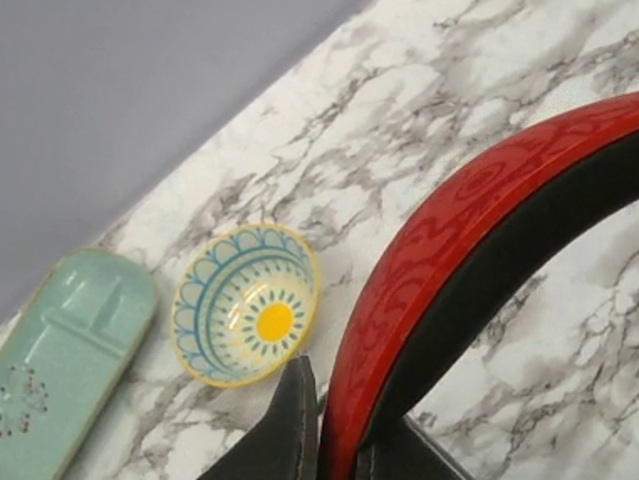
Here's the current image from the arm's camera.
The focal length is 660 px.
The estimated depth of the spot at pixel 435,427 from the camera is 0.425 metres.
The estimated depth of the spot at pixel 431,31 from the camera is 0.587 metres.
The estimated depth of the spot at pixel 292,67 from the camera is 0.642 metres.
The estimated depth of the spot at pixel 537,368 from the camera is 0.413 metres.
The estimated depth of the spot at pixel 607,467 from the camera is 0.368 metres.
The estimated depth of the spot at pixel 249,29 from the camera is 0.609 metres.
